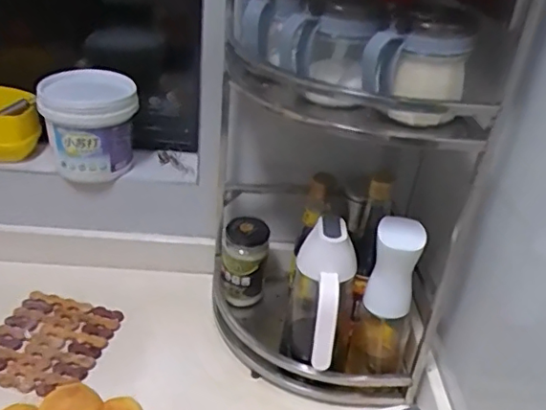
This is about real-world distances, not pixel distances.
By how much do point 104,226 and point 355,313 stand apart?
38.5 cm

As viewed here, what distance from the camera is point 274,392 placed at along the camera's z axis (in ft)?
2.29

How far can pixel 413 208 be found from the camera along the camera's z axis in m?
0.82

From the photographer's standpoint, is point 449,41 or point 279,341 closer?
point 449,41

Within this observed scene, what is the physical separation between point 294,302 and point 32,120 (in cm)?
44.2

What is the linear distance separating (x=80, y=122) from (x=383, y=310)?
1.428 ft

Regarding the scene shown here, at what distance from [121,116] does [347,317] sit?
38.9cm

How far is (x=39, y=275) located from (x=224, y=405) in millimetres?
359

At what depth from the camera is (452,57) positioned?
1.693ft

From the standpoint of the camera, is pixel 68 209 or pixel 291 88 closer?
pixel 291 88

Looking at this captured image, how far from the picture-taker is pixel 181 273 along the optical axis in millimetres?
867

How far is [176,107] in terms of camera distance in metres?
0.96

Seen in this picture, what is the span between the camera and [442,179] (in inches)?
30.64

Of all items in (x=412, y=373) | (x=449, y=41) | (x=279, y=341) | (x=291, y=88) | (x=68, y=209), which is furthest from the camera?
(x=68, y=209)

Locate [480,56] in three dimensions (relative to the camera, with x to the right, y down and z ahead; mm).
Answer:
(189, -134, 520)

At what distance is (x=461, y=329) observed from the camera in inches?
25.57

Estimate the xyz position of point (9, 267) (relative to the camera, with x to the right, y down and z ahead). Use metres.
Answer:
(-0.391, 0.093, 0.847)

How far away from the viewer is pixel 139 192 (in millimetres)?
827

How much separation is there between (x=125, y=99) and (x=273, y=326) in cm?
36.4

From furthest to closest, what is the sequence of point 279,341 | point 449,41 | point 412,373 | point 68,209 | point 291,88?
point 68,209 > point 279,341 > point 412,373 > point 291,88 > point 449,41

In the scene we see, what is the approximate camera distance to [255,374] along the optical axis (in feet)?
2.34

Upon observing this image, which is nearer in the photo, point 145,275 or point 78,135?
point 78,135

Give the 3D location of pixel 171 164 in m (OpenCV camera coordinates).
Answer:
(-0.149, -0.060, 0.843)
